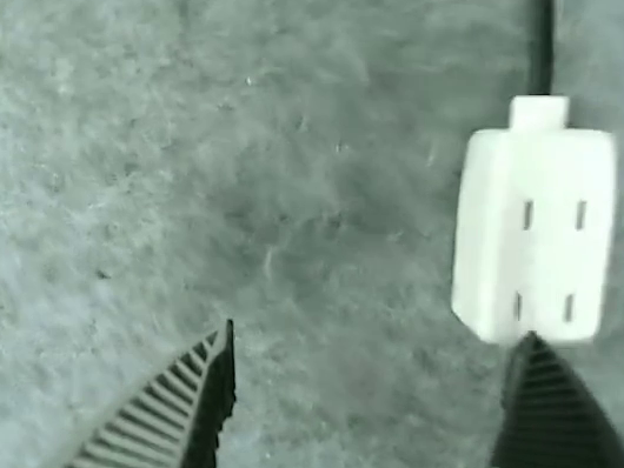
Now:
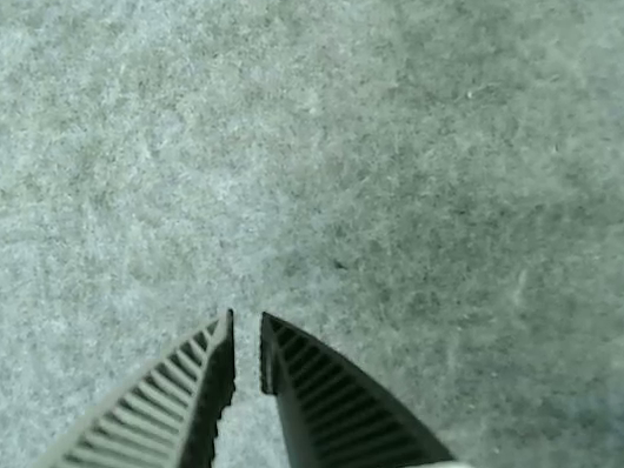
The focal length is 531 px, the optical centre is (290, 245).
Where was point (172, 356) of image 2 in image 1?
on the gripper
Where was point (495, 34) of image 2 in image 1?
[279, 6]
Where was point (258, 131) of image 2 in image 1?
out of view
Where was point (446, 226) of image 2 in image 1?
[223, 230]
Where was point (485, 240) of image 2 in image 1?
[263, 247]
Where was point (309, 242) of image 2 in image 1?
[68, 245]
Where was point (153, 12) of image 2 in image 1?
out of view
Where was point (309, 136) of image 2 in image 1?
[61, 117]
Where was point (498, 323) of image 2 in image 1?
[274, 333]
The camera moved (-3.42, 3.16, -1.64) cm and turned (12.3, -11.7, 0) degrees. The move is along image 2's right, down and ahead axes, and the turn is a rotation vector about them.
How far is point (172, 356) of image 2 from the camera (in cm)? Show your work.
In image 1: it moves with the camera, so can't triangulate
Estimated depth: about 10.7 cm
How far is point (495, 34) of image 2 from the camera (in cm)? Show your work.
In image 1: (279, 6)
Lens distortion: small
With the camera's turn undone = (279, 6) rotated by (-12.3, 11.7, 0) degrees = (386, 130)
Parallax in x = 386 - 495 = -109 px
Pixels from centre = 386 - 290 = 96 px
Depth = (focal length * move right - pixels from centre * move ahead) / parallax = (531 * (-3.42) - 96 * (-1.64)) / (-109) = (-1816.02 - (-157.44)) / (-109) = -1658.58 / (-109) = 15.2 cm
